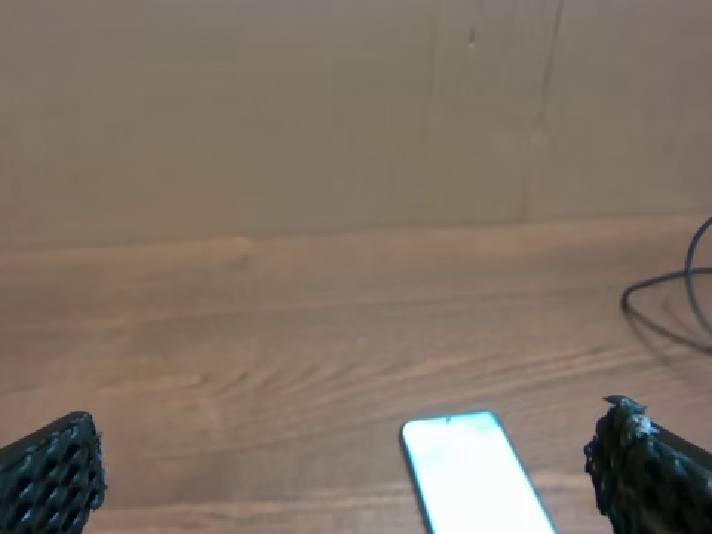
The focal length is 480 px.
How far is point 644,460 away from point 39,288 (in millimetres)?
606

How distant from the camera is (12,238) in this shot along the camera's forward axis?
596 mm

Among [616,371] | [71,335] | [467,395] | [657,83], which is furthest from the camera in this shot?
[657,83]

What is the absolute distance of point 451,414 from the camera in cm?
38.4

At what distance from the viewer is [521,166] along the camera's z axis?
2.075 ft

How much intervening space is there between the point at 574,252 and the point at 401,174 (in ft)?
0.762

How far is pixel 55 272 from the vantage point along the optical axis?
55.5cm

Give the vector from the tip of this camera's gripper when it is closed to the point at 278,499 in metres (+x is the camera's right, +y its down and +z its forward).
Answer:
(-0.047, 0.123, 0.227)

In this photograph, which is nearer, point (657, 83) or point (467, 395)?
point (467, 395)

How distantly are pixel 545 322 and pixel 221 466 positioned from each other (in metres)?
0.329

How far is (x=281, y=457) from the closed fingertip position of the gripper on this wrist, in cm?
27.9

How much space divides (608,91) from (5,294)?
746 mm

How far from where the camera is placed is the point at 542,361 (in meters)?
0.437

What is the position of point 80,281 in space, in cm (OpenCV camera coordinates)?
(-31.8, 1.6, 54.0)

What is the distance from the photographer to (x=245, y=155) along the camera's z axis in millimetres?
581

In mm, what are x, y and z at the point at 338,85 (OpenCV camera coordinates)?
(-20, -209, 555)

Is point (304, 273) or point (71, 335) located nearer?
point (71, 335)

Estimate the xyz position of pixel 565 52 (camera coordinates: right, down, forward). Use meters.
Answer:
(0.243, -0.249, 0.568)

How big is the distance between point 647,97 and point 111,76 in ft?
2.084

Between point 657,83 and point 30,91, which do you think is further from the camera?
point 657,83

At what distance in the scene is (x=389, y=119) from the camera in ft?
1.908

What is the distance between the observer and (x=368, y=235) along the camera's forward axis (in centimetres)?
63.5

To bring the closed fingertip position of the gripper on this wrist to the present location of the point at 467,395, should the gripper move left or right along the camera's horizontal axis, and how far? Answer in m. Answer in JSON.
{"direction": "right", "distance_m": 0.097}

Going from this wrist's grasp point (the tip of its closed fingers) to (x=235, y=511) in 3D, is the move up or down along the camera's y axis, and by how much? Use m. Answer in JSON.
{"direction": "down", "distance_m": 0.128}

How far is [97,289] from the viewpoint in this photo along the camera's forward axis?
20.71 inches

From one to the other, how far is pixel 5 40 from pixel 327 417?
512 mm

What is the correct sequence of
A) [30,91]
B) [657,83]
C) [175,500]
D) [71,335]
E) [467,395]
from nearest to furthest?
1. [175,500]
2. [467,395]
3. [71,335]
4. [30,91]
5. [657,83]
